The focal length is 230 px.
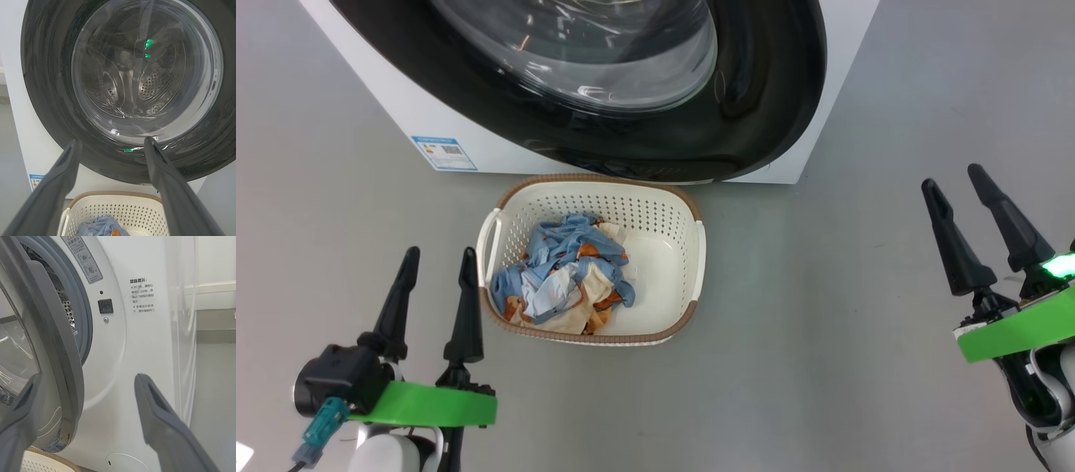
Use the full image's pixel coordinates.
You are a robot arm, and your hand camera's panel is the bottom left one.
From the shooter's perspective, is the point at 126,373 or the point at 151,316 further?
the point at 126,373

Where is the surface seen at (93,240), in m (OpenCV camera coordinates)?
(-0.031, -0.144, 0.275)

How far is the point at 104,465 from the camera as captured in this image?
52.5 cm

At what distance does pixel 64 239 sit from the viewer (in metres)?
0.289

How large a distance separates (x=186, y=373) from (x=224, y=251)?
0.676m

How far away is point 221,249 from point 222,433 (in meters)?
0.685

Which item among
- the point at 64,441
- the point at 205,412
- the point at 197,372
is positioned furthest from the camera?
the point at 197,372

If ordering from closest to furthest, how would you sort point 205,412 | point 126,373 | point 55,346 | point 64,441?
point 55,346 → point 64,441 → point 126,373 → point 205,412

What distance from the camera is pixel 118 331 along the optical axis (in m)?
0.338

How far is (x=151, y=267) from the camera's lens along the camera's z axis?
0.855 feet

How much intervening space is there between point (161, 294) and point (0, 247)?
18.2 cm

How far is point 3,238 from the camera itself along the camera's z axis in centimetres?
16.3

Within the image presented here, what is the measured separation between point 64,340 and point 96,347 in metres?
0.172

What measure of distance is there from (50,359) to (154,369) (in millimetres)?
171

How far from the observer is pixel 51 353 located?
0.204m

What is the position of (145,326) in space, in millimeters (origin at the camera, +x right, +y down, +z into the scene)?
(35, -37, 303)

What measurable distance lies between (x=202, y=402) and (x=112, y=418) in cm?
41.7

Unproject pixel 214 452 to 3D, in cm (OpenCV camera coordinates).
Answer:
(23.1, 23.9, 59.0)

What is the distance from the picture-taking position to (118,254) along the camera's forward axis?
26.4cm

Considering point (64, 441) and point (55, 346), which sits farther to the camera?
point (64, 441)

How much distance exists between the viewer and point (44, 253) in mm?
305

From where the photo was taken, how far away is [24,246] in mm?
312

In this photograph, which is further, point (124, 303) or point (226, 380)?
point (226, 380)
